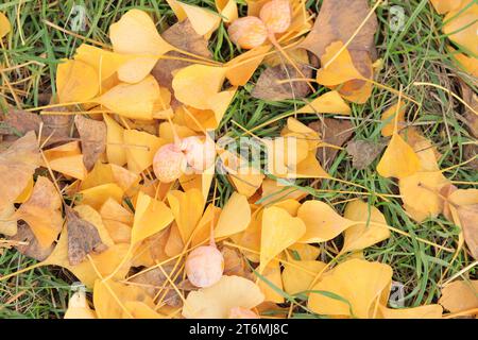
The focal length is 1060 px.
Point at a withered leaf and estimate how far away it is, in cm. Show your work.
Pixel: (183, 43)
Edges: (158, 83), (193, 29)
Size in pixels = sqrt((193 - 158)**2 + (83 - 29)**2) = 64 px
Physical size ~ 4.1 cm
Depth = focal length * physical size / size in pixels = 1060 * 4.1 / 64 = 67.9 cm
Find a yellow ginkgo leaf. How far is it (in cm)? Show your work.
Pixel: (86, 266)
Edges: (49, 256), (129, 267)
Size in pixels = sqrt((129 - 49)**2 + (267 - 256)**2) = 81 px
Physical size ~ 5.0 cm
Depth = focal length * physical size / size in pixels = 1060 * 5.0 / 81 = 65.4 cm
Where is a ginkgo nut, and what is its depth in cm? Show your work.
Pixel: (204, 266)
Edges: (195, 286), (214, 247)
Size in pixels = sqrt((214 - 195)**2 + (286 - 247)**2) = 43 px
Physical size ~ 2.7 cm
Depth = focal length * physical size / size in pixels = 1060 * 2.7 / 43 = 66.6 cm
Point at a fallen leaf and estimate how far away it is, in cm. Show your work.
Pixel: (351, 289)
Edges: (308, 306), (391, 272)
Size in pixels = sqrt((391 - 308)**2 + (306 - 272)**2) = 90 px
Physical size ~ 5.6 cm
Depth = focal length * physical size / size in pixels = 1060 * 5.6 / 90 = 66.0 cm
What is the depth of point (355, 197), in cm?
68.9
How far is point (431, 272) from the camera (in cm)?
68.8
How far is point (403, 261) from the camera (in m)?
0.688
